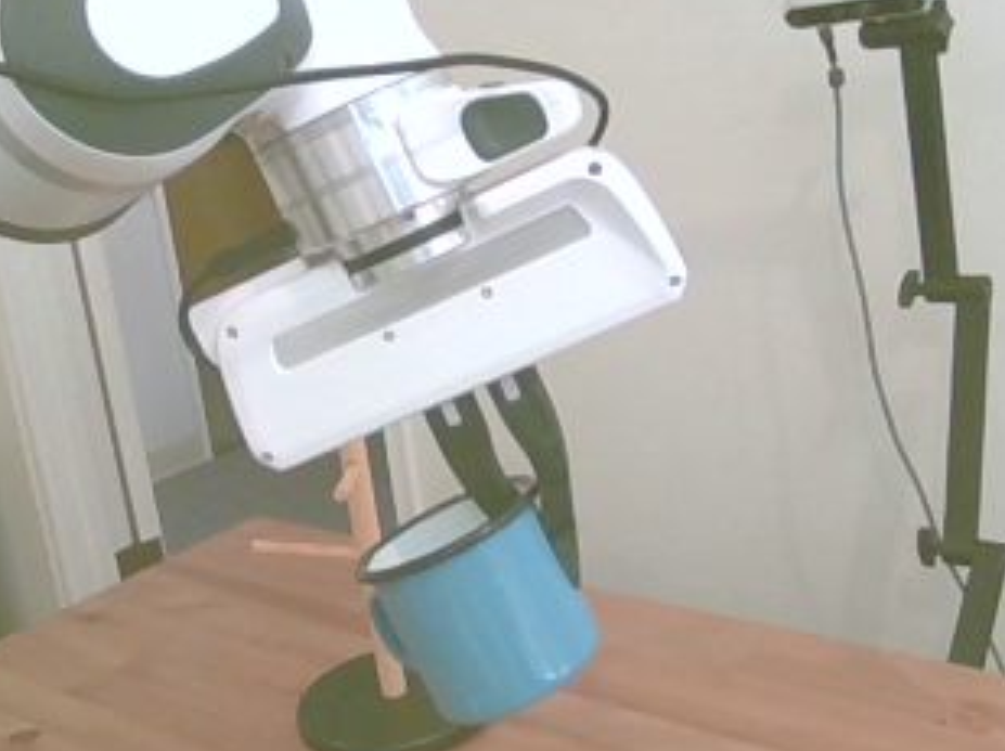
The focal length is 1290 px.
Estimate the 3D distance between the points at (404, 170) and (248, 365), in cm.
11.2
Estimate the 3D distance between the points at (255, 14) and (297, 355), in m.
0.150
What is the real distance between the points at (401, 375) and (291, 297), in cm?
5.6
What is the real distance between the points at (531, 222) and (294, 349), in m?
0.113
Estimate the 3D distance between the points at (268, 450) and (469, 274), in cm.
11.5
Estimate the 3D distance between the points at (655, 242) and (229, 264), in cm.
17.9
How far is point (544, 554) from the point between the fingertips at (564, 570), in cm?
1.8
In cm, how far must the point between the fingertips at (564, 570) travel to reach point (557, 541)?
2.1
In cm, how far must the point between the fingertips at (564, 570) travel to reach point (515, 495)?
4.4
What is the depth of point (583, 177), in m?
0.502
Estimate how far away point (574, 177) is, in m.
0.502
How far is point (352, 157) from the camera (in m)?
0.490
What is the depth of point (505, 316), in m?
0.525
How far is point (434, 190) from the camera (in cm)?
49.5
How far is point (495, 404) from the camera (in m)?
0.541
